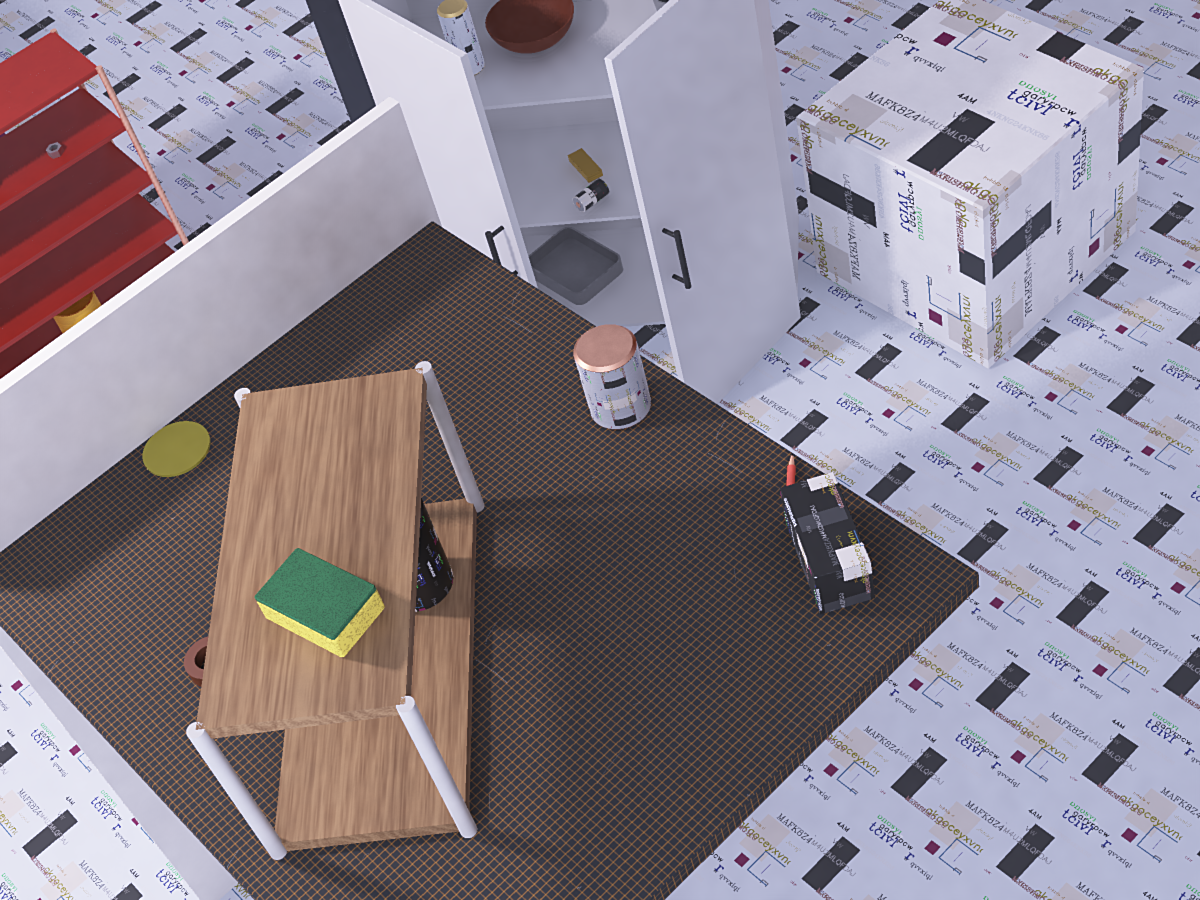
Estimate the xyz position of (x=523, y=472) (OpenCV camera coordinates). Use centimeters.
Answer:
(-9.0, 2.6, 212.4)

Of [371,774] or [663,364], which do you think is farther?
[663,364]

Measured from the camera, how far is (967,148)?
3040 millimetres

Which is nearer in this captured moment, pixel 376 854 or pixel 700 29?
pixel 376 854

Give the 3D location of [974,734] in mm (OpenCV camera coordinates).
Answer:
(575, 437, 2782)

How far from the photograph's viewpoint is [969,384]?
3226mm

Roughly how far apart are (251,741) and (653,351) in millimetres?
1623

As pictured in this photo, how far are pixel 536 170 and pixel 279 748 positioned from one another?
1.681 m

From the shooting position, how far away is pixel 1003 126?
3.058 metres

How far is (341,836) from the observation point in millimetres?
1837

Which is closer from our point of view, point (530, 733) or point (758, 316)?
point (530, 733)

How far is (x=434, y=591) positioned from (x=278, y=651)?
0.293 m

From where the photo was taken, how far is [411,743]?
189.2 cm

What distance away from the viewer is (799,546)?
6.316 ft

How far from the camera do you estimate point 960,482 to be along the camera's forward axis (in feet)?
10.146

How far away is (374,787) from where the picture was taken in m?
1.866

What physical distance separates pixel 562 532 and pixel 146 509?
0.527 m
